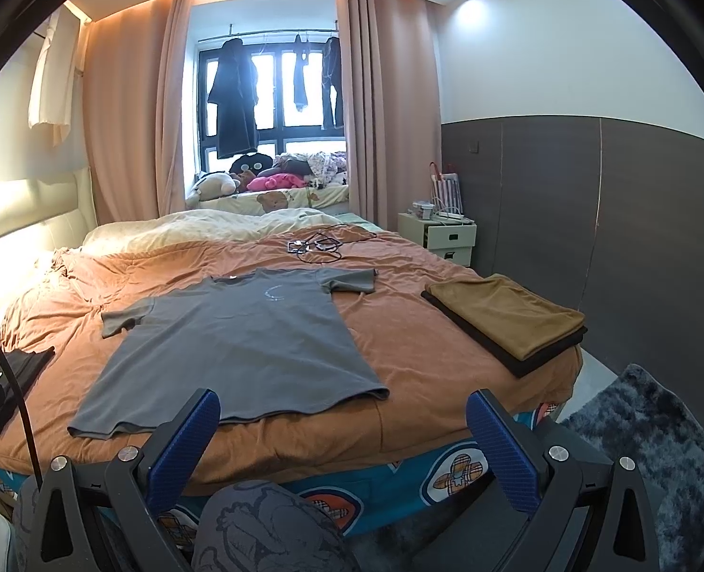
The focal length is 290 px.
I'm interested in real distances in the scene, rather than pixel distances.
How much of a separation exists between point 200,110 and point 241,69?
69.9 cm

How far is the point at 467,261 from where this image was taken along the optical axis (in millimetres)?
1876

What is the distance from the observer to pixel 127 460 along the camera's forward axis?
0.192 feet

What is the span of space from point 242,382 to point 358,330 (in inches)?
10.32

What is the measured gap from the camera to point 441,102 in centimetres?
191.0

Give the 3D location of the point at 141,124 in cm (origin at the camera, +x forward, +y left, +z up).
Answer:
(134.7, 132.1, 106.9)

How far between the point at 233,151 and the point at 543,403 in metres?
2.422

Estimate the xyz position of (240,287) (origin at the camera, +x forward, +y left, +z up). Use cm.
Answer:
(86.7, 33.8, -0.1)

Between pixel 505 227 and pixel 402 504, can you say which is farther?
pixel 505 227

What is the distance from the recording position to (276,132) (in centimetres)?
252.3

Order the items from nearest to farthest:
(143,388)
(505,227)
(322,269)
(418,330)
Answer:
(143,388) → (418,330) → (322,269) → (505,227)

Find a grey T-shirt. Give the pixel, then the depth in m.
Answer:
(241, 338), 0.581 m

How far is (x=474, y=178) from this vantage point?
5.873ft

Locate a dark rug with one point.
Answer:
(655, 442)

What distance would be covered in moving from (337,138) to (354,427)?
2.825 metres

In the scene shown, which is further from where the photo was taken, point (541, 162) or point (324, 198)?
point (324, 198)

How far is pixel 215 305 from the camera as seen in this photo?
2.449 feet

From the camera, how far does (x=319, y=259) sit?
1.075m

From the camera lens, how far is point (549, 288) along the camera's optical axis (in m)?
1.343
